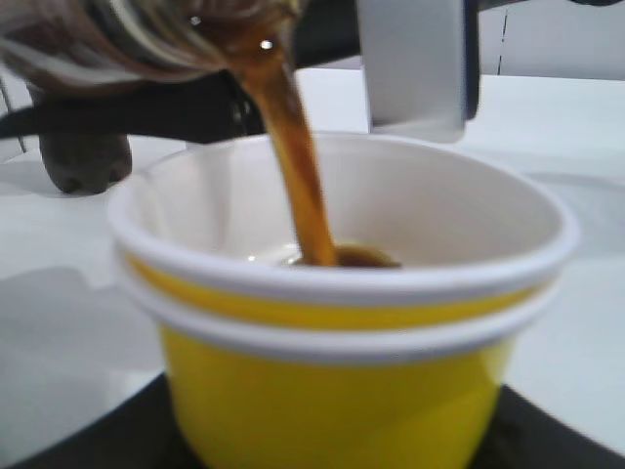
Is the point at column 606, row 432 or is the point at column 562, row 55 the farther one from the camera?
point at column 562, row 55
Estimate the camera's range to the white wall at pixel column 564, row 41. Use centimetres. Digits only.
57.9
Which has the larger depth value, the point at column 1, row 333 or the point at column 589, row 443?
point at column 1, row 333
